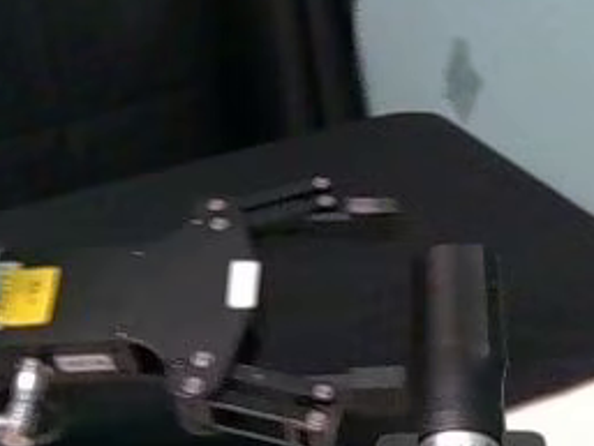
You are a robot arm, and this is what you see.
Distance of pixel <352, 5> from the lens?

Estimated at 0.988m.

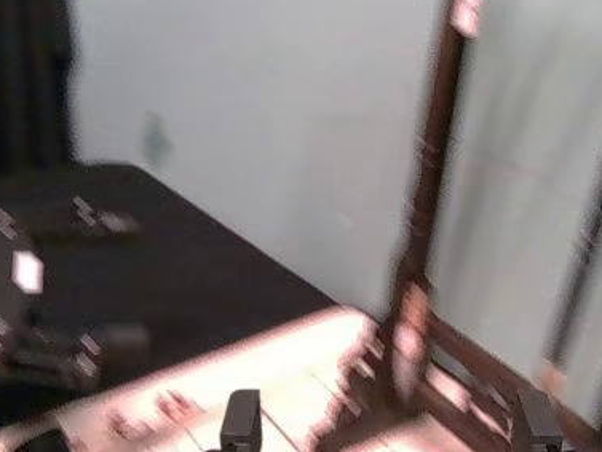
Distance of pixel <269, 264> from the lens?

Estimated at 0.663m.

